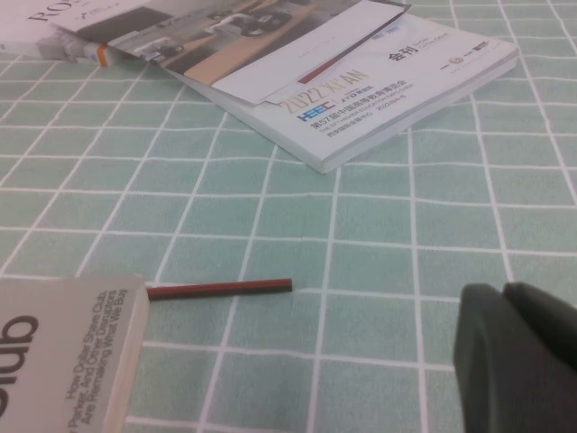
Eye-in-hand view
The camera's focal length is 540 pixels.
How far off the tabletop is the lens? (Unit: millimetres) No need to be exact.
The camera is at 223 mm.

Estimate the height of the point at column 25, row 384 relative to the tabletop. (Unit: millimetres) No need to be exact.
It's 24 mm up.

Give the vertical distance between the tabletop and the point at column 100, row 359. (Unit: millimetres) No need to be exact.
Its height is 24 mm.

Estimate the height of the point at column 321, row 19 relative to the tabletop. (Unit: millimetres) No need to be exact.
Its height is 18 mm.

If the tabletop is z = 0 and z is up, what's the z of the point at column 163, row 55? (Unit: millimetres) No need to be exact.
It's 23 mm up.

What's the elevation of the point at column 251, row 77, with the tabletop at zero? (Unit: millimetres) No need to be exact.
Its height is 18 mm.

